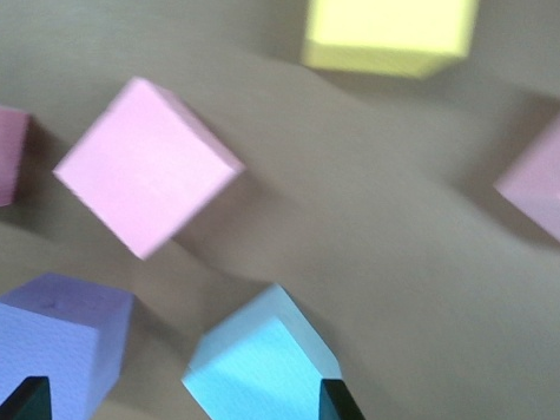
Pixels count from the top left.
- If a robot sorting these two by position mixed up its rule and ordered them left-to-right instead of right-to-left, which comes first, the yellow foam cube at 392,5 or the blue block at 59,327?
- The blue block.
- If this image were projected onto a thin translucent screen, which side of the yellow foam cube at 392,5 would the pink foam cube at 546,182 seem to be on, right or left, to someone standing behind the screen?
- Left.
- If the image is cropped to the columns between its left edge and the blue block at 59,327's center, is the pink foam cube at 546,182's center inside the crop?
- No.
